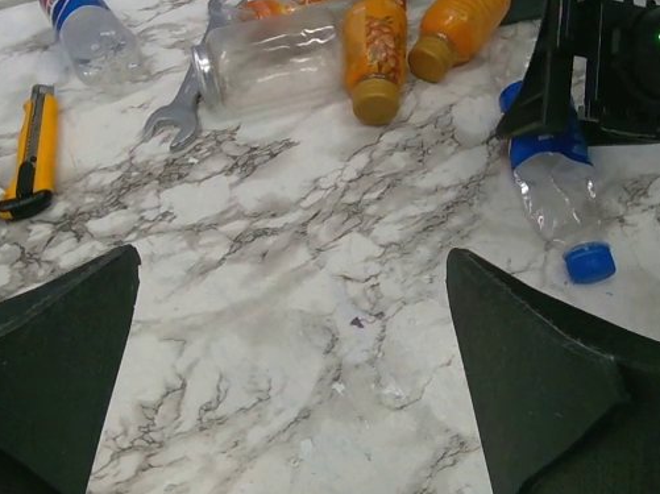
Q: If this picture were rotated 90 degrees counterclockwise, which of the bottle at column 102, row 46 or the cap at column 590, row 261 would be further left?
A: the bottle
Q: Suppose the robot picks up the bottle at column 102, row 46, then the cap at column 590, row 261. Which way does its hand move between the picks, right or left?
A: right
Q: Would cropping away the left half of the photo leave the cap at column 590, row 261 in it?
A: yes
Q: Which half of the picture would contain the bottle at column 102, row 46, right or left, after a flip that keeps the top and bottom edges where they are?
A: right
